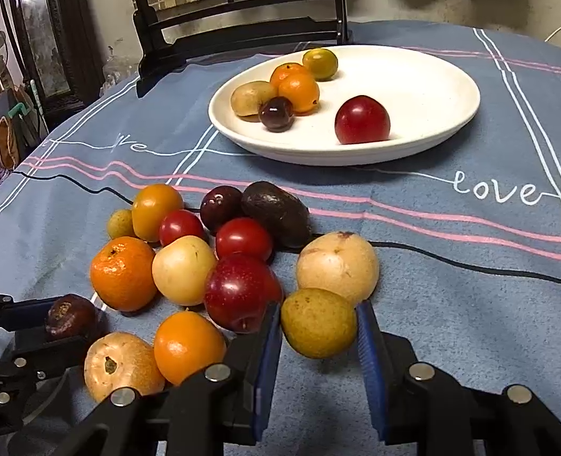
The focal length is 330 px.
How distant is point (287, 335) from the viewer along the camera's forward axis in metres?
0.116

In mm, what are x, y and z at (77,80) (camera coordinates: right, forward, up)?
(-1010, 1240, 698)

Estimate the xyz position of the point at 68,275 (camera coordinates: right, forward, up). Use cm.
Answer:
(-17.2, 22.0, -3.7)

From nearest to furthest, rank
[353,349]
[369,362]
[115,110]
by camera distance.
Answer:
[369,362] → [353,349] → [115,110]

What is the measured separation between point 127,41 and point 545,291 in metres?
1.699

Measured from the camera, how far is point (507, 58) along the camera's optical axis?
0.320m

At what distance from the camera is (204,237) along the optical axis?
0.208 meters

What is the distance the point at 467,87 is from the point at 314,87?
0.477ft

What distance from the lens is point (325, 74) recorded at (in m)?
0.344

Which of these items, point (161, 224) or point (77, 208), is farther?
point (77, 208)

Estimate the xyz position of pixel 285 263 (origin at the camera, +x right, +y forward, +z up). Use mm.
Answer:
(3, 187, -20)

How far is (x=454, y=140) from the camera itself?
0.232 metres

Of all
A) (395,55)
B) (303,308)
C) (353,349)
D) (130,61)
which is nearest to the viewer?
(303,308)

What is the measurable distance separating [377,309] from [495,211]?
104 mm

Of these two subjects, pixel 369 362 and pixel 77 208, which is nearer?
pixel 369 362

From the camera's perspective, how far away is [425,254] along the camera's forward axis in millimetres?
166

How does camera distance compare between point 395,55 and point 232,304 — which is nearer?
point 232,304

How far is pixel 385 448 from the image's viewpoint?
0.345 ft

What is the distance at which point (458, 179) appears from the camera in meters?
0.202

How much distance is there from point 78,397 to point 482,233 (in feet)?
0.854

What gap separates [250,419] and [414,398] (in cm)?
4.0

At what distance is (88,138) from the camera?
39.8cm

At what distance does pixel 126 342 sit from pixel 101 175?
23.3 centimetres
